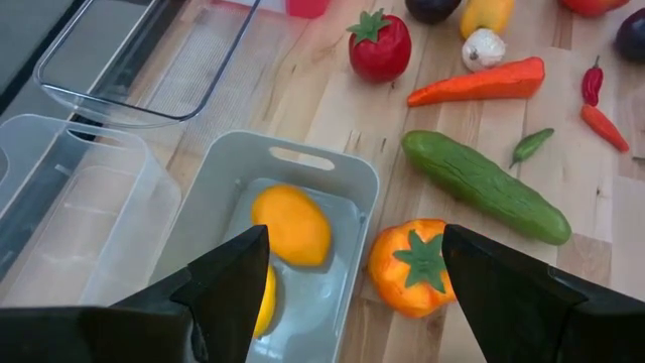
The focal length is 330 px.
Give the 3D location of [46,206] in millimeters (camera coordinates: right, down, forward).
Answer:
(-284, 22, 329)

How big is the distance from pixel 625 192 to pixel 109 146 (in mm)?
533

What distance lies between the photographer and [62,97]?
26.1 cm

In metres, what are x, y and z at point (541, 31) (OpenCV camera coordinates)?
(0.264, -0.187, 0.394)

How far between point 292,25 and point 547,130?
0.318 metres

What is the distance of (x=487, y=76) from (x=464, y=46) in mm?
47

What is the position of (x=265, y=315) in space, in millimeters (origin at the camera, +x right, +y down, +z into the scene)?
(-47, 101, 253)

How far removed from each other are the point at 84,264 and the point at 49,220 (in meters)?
0.065

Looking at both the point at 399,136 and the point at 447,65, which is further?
the point at 447,65

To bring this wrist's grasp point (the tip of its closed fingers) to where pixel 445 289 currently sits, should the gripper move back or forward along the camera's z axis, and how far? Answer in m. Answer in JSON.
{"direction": "forward", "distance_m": 0.123}

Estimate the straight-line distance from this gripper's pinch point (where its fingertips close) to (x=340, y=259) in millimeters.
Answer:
196

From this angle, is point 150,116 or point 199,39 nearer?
point 150,116

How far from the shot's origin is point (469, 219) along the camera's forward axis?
311 millimetres

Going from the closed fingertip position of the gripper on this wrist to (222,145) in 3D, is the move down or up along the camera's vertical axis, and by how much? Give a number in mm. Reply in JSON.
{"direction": "up", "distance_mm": 51}

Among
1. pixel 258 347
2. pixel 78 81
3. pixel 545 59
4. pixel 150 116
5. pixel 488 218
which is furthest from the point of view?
pixel 545 59

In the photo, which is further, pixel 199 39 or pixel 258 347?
pixel 199 39

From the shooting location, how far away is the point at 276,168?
0.305 meters

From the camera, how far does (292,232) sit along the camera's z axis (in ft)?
0.845

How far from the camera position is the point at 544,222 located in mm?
277

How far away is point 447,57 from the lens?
1.260 ft

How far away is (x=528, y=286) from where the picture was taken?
2.64 inches

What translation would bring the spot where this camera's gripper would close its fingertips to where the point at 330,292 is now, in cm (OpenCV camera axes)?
(-0.6, 7.7, 17.9)

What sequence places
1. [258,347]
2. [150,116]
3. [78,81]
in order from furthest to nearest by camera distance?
[78,81], [258,347], [150,116]

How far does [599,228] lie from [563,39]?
0.765 ft

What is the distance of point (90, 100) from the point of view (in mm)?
257

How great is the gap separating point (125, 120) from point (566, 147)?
0.417 meters

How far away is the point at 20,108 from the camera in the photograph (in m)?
1.413
